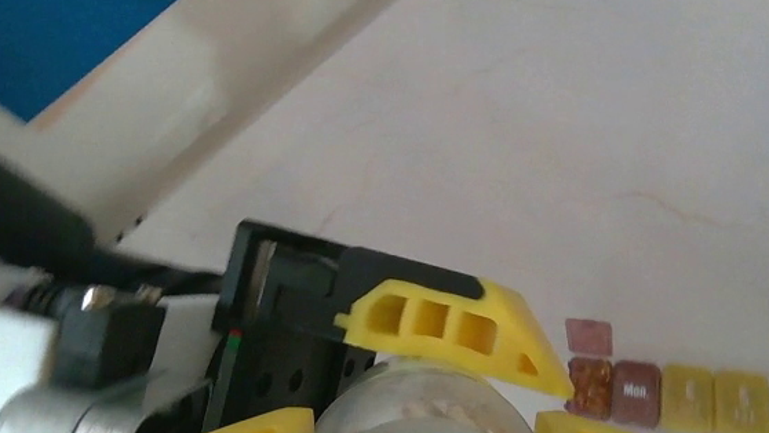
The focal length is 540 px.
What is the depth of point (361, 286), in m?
0.15
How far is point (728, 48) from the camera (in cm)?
46.9
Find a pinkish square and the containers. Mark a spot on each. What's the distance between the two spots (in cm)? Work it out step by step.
Pinkish square: pixel (589, 331), depth ~ 33.7 cm
Containers: pixel (644, 393), depth ~ 33.5 cm
Offset across the image ~ 5.1 cm
Depth offset = 33.7 - 33.5 = 0.2 cm
Straight-line distance = sqrt(offset across the image**2 + depth offset**2) = sqrt(5.1**2 + 0.2**2) = 5.1 cm
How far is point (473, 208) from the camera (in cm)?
47.6
